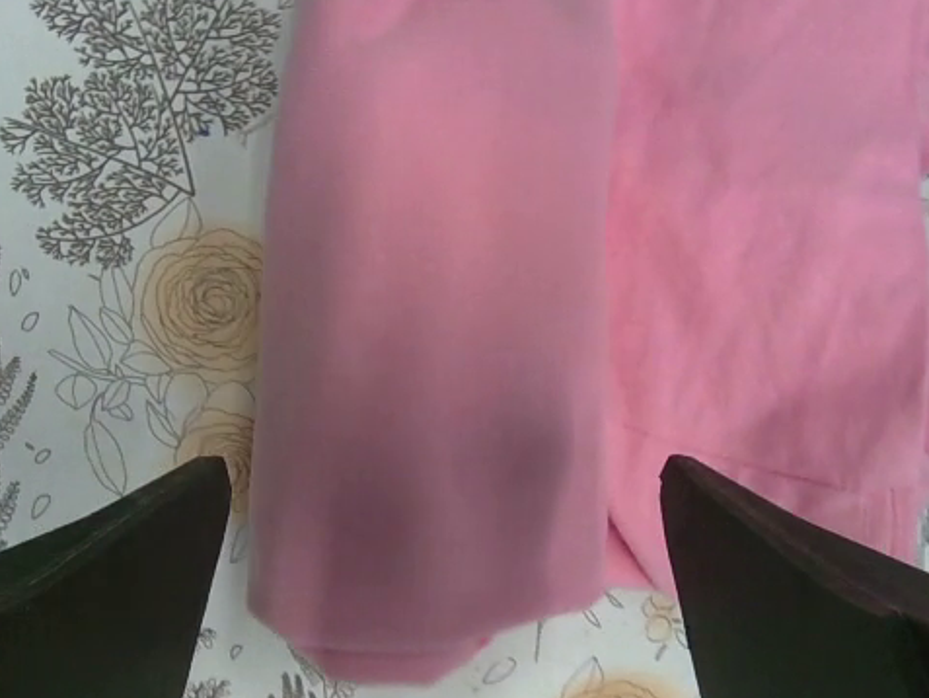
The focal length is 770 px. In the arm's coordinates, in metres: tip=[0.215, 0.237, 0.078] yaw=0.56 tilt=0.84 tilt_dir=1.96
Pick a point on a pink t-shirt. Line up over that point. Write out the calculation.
Pink t-shirt: at (524, 320)
Where the gripper would land: (427, 459)
Gap right in the picture ≈ 0.022 m
Gap up in the picture ≈ 0.030 m
Picture right, in the arm's axes = (cos(yaw), sin(yaw)) = (cos(0.56), sin(0.56)) = (0.847, 0.531)
Picture up, in the arm's axes = (-sin(yaw), cos(yaw)) = (-0.531, 0.847)
Move = gap right × picture right + gap up × picture up = 0.022 × (0.847, 0.531) + 0.030 × (-0.531, 0.847) = (0.003, 0.037) m
New position = tip + move = (0.215, 0.237) + (0.003, 0.037) = (0.218, 0.274) m
Length of the move = √(0.003² + 0.037²) = 0.037 m
Lined up before moving (within 0.02 m)? 0.037 ≥ 0.02, so no
